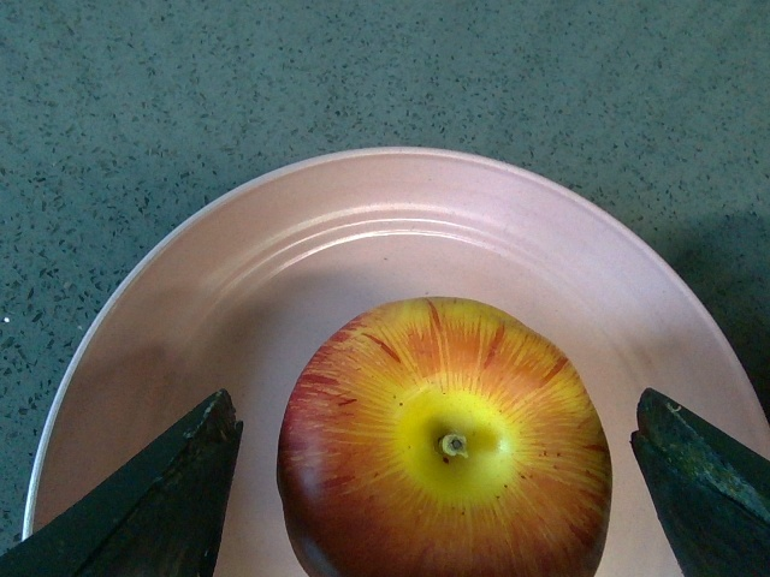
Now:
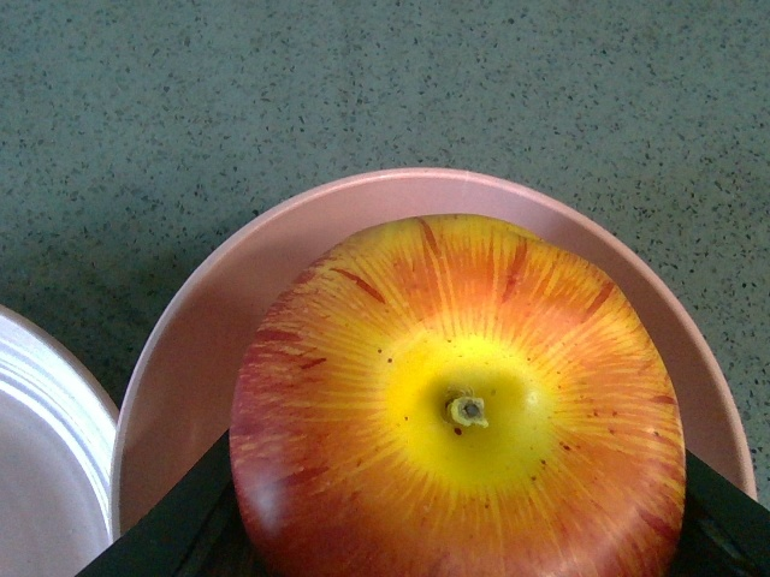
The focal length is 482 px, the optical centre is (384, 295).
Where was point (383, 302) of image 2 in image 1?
moved
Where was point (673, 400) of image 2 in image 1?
moved
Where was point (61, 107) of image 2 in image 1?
[572, 89]
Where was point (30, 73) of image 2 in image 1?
[546, 57]
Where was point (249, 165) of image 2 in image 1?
[718, 176]
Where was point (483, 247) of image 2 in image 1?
moved
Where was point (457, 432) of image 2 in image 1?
moved
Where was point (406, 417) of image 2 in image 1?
moved
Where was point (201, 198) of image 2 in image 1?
[686, 191]
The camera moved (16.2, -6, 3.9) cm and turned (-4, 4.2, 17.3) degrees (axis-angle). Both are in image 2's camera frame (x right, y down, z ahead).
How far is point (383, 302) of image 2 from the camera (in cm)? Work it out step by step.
Match in image 1: it moved, so can't triangulate
Estimated depth ~ 6.6 cm
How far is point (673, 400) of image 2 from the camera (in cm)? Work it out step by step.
Match in image 1: it moved, so can't triangulate
Estimated depth ~ 6.6 cm
